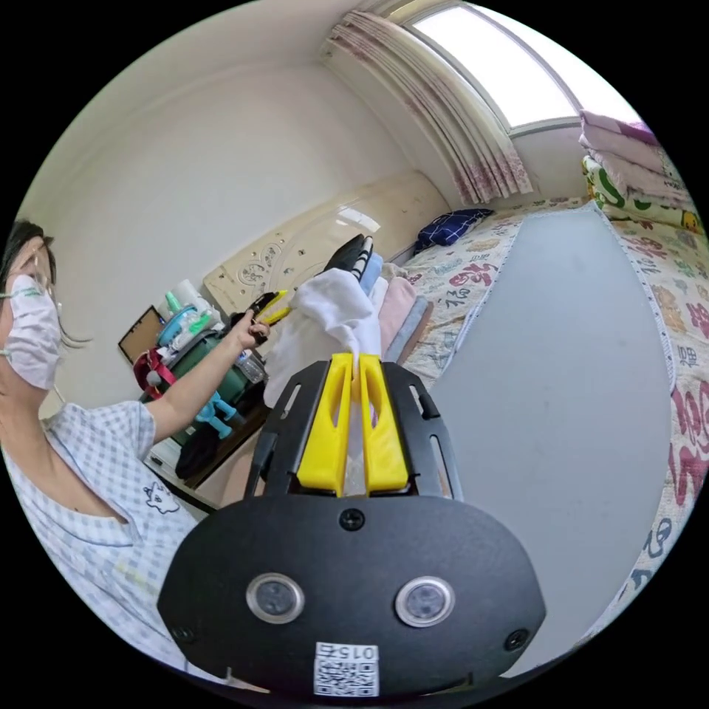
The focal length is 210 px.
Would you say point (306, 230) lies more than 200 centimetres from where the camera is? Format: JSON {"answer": false}
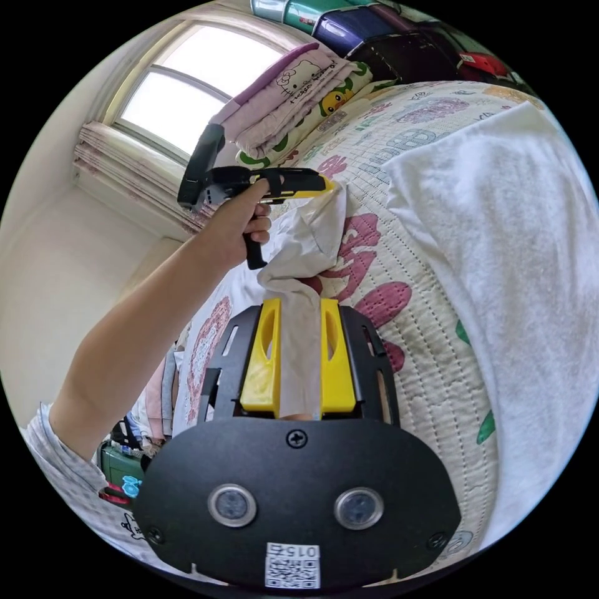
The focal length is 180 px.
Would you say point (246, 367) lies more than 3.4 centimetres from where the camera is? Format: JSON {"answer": true}
